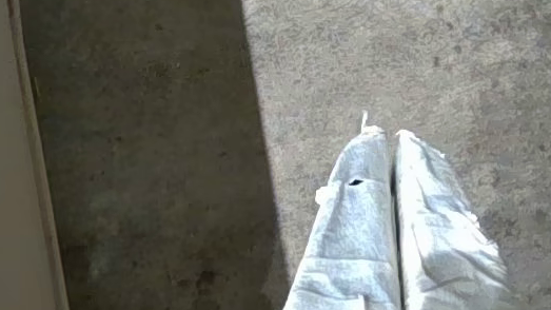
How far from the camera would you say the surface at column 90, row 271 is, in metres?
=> 0.594 m
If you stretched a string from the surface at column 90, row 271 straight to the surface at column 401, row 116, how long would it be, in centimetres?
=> 29.9 cm
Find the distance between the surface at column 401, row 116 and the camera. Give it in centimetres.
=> 57.2 cm
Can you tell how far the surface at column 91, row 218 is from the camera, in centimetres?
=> 59.7 cm
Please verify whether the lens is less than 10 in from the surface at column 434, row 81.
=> no
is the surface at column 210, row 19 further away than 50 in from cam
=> no
